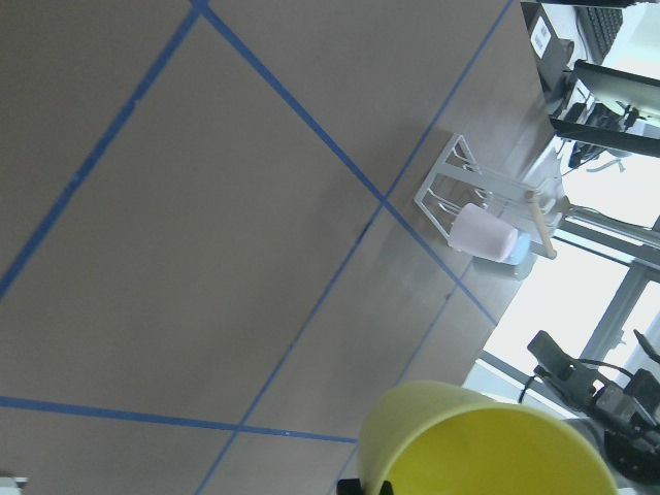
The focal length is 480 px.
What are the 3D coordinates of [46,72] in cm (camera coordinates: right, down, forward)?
(-21.2, -13.3, 35.7)

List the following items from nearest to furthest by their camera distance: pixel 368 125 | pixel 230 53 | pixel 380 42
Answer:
pixel 230 53, pixel 380 42, pixel 368 125

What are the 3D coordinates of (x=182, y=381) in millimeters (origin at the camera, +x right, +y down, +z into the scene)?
(-178, 157, 575)

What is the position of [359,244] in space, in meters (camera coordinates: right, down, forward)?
(0.043, -0.008, 0.724)

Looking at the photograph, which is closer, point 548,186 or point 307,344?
point 307,344

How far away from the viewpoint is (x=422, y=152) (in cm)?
74.5

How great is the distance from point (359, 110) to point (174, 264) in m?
0.298

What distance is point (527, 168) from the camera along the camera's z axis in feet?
3.477

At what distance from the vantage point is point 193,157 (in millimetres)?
471

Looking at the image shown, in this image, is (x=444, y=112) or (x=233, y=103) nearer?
(x=233, y=103)

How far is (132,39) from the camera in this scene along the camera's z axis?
15.37 inches

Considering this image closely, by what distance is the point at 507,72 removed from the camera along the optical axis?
835mm

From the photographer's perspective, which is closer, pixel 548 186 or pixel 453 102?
pixel 453 102

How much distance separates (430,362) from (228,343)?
628mm

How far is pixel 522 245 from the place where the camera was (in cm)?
76.1

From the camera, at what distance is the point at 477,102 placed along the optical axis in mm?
805

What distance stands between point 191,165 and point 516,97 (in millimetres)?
670

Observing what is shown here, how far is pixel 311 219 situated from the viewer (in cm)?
62.7

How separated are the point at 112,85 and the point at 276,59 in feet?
0.561

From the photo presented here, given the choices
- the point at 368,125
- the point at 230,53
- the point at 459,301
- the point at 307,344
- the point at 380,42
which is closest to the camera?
the point at 230,53

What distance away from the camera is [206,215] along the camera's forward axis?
0.508m

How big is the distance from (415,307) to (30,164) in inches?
28.17

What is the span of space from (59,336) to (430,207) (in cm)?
59.2
